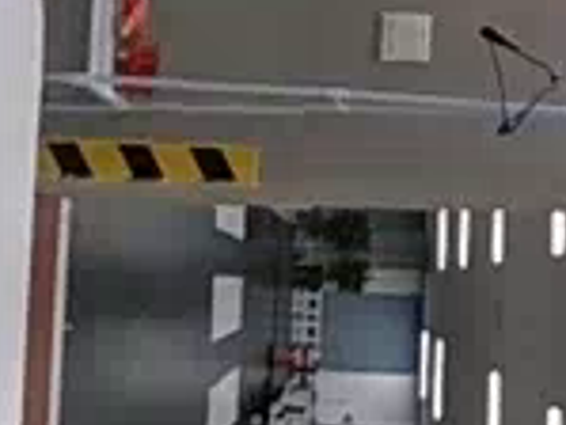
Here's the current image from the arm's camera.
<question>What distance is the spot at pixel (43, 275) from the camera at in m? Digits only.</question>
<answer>2.83</answer>
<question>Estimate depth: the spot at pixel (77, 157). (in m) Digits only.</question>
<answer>2.13</answer>
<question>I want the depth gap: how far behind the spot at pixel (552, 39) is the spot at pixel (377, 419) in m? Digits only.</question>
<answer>9.02</answer>
